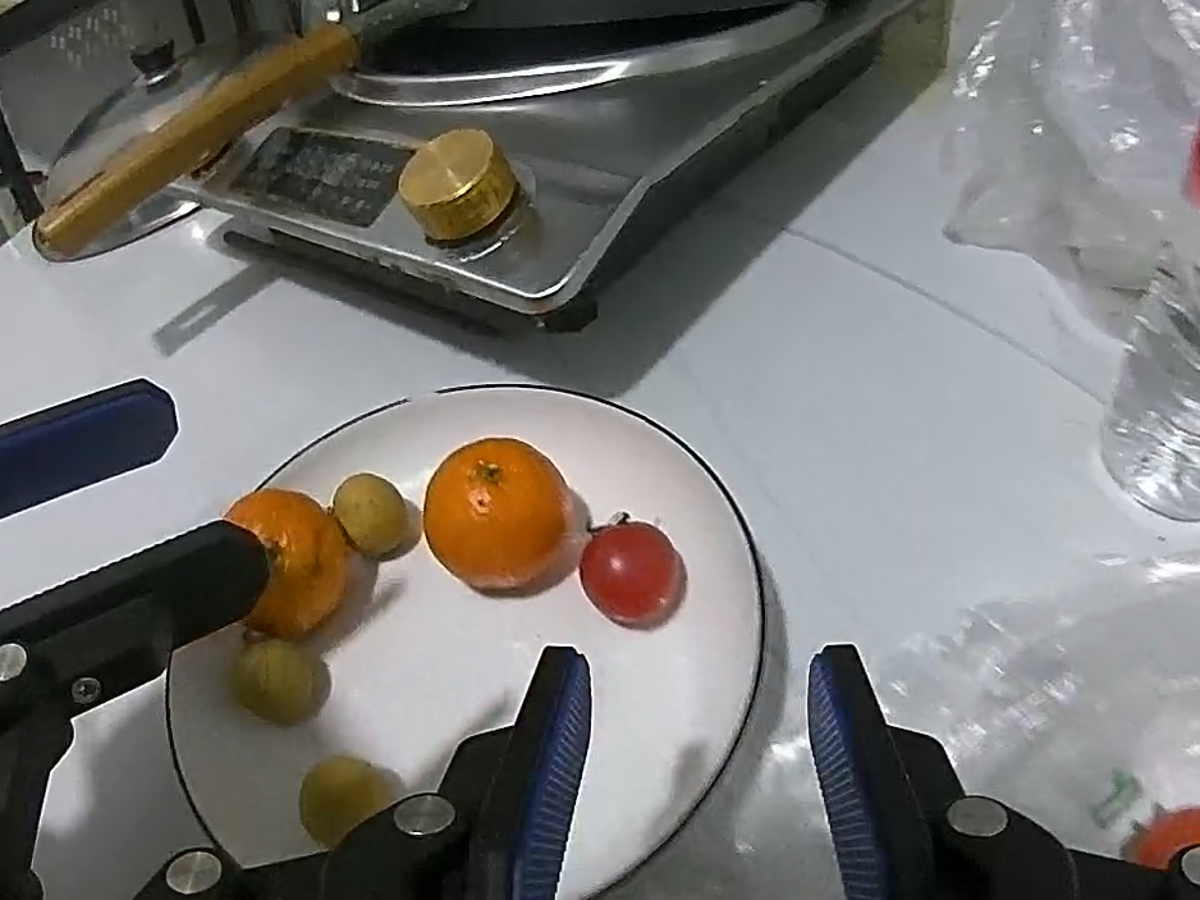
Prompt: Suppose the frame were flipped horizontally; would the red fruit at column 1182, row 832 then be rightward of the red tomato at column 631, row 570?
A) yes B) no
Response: B

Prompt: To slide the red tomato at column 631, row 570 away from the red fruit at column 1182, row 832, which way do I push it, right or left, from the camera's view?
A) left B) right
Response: A

